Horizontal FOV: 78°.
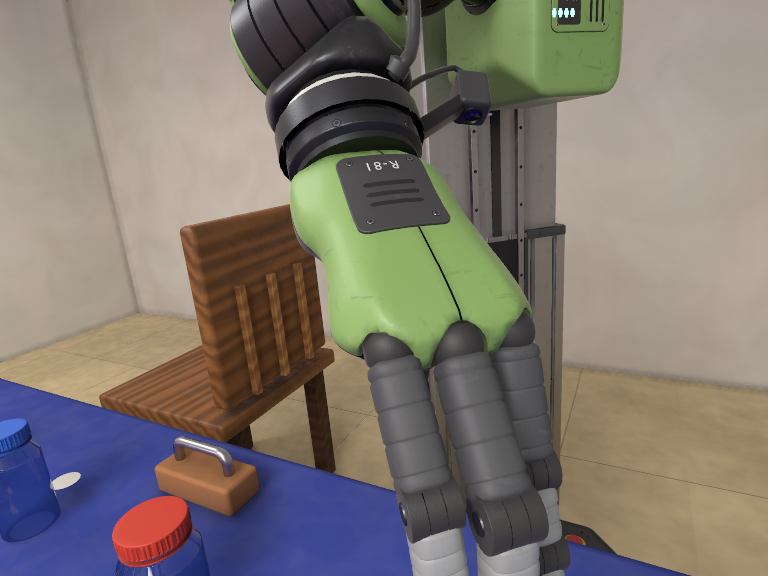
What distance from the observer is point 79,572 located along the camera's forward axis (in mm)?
468

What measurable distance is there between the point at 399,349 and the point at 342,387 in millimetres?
2302

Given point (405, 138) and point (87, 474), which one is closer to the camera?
point (405, 138)

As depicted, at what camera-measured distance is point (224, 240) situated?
118.7 cm

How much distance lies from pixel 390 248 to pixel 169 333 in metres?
3.582

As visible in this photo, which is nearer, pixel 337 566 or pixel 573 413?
pixel 337 566

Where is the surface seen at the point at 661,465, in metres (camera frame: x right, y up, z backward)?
(0.950, -0.608, -1.637)

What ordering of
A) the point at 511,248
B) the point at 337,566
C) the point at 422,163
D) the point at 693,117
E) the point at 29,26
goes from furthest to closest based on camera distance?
1. the point at 29,26
2. the point at 693,117
3. the point at 511,248
4. the point at 337,566
5. the point at 422,163

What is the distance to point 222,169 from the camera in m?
3.095

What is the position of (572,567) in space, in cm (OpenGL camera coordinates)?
(16.8, -24.9, -42.7)

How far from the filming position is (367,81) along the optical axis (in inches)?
7.39

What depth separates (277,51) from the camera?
0.711ft

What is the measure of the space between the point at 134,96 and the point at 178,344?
1.727 meters

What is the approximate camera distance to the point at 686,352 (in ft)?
6.991

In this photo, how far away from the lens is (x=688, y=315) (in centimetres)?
208.6

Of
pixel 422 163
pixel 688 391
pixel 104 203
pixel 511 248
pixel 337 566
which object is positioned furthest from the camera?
pixel 104 203

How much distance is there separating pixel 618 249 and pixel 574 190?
1.079ft

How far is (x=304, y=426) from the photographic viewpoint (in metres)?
2.064

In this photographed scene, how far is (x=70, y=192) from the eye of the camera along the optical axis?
3.421 metres

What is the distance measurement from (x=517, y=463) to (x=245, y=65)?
0.208 m

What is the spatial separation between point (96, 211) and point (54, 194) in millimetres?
305

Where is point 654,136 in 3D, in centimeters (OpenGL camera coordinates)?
(110.8, 62.1, -196.0)

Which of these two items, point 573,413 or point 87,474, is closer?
point 87,474
